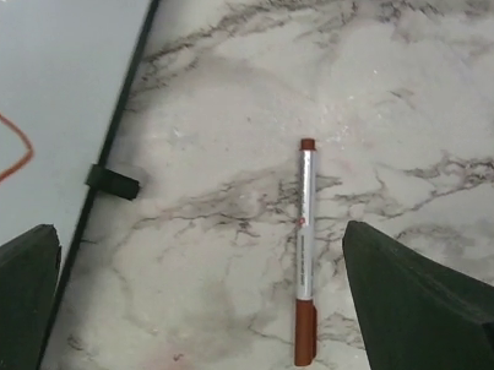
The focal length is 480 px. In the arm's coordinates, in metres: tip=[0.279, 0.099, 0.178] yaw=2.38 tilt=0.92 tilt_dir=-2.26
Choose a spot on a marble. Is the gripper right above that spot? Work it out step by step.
Marble: pixel (254, 261)
Spot straight below the gripper: (236, 214)
Gap right in the image: about 0.011 m
Gap up in the image: about -0.031 m
Image right, in the arm's axes = (cos(yaw), sin(yaw)) = (cos(2.38), sin(2.38)) = (-0.724, 0.690)
Image up, in the arm's axes = (-sin(yaw), cos(yaw)) = (-0.690, -0.724)
Move = gap right * image right + gap up * image up = 0.011 * (-0.724, 0.690) + (-0.031) * (-0.690, -0.724) = (0.013, 0.030) m
Target = tip + move = (0.279, 0.099) + (0.013, 0.030) = (0.292, 0.129) m
Distance to move = sqrt(0.013^2 + 0.030^2) = 0.033 m
Lined up (within 0.02 m)? 0.033 >= 0.02, so no
